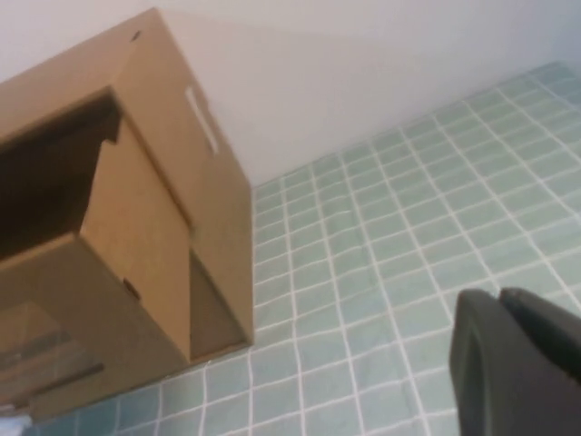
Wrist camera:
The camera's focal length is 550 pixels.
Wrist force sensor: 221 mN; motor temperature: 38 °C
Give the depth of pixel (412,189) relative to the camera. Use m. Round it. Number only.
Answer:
0.67
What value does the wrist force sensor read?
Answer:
221 mN
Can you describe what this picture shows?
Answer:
A brown, box-like structure with open compartments stands on the left of a pale green tiled surface with light grout lines, with a plain pale wall behind and a dark, blurry shape at the lower right edge.
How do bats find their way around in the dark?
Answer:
Most bats use echolocation, making high-pitched sounds and listening for the echoes.
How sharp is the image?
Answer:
It is rather soft and slightly blurry, with little fine detail.
